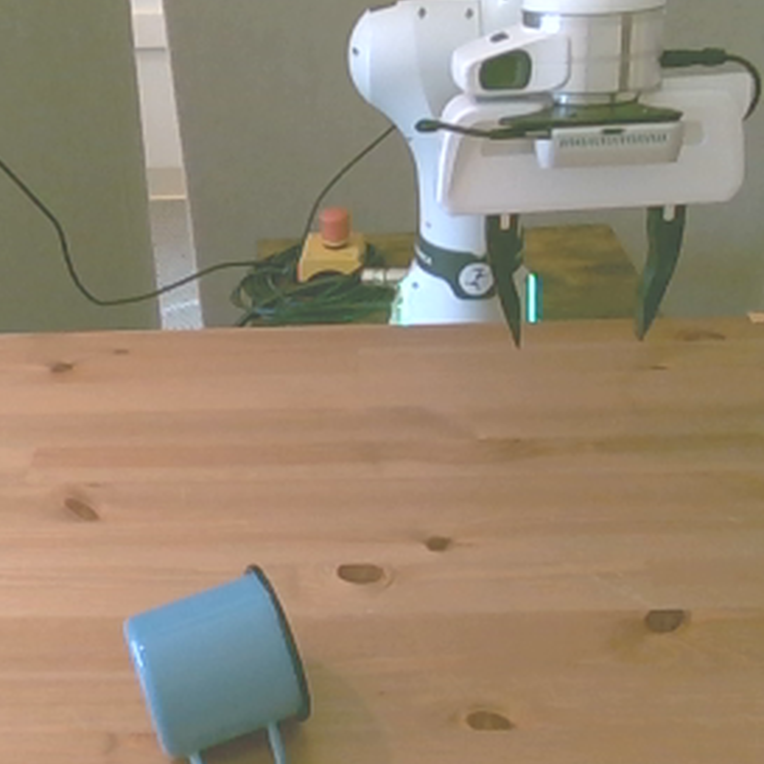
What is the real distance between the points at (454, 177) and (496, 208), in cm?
3.5
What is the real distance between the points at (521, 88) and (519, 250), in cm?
11.3
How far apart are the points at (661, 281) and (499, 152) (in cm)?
14.6
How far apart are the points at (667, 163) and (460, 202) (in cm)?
13.3
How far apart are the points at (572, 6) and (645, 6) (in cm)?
4.2
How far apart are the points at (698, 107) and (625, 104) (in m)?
0.048
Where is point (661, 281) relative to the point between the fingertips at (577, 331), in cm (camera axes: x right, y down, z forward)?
4.9, -3.2, -3.0
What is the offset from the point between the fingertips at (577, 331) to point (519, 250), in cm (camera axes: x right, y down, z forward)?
-4.8, -5.2, -3.7
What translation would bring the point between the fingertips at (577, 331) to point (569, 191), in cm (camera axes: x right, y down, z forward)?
-2.1, -8.6, -6.3
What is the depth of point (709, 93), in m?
0.683
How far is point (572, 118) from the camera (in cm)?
68.2
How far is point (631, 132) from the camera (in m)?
0.696
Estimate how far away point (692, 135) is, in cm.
69.6
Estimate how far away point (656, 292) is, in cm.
74.8
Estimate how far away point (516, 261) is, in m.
0.740
